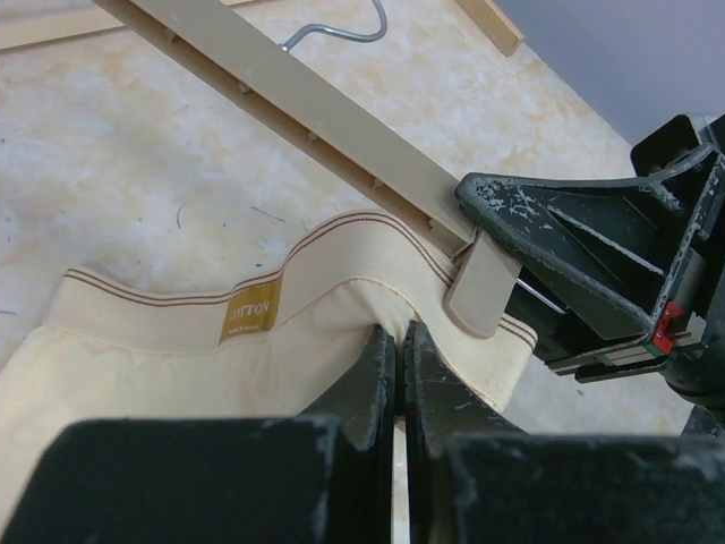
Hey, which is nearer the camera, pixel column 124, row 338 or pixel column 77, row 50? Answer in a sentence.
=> The nearer one is pixel column 124, row 338.
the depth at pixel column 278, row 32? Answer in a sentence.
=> It's about 41.5 centimetres away.
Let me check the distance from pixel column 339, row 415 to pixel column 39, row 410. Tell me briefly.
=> ~23.7 centimetres
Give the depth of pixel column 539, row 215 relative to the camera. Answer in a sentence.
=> The depth is 17.1 centimetres.
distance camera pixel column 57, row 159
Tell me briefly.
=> Roughly 31.2 centimetres.
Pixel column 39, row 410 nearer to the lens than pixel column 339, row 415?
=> no
